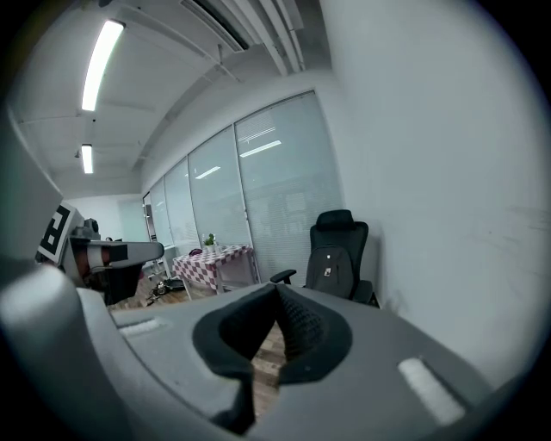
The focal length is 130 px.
chair visible: Yes.
sensor-to-point column 267, row 131 distance (metres): 1.35
